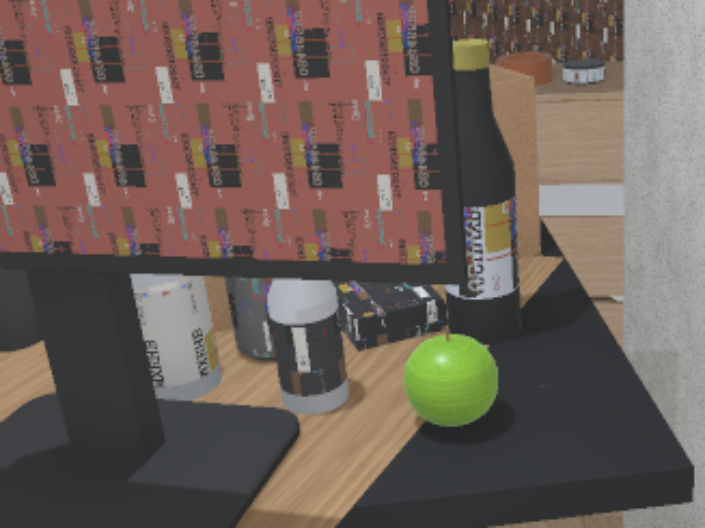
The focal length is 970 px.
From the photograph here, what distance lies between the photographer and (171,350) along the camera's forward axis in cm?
71.1

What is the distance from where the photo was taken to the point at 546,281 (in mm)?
861

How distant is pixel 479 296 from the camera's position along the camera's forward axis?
743mm

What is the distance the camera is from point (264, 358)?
2.525 ft

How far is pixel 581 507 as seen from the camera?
589 millimetres

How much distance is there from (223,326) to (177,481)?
239 mm

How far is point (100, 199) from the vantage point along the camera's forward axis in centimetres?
55.6

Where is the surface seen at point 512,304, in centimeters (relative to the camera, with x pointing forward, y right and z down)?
(75.4, 12.6, 3.2)

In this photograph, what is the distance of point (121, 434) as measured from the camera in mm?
634

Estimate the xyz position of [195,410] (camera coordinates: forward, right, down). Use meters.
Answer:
(0.694, -0.111, 0.104)

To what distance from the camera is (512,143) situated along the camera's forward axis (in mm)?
875

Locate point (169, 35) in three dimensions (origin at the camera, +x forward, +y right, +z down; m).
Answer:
(0.502, -0.093, -0.116)

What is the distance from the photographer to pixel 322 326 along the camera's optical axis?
0.668 metres

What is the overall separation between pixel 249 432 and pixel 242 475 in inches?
2.01
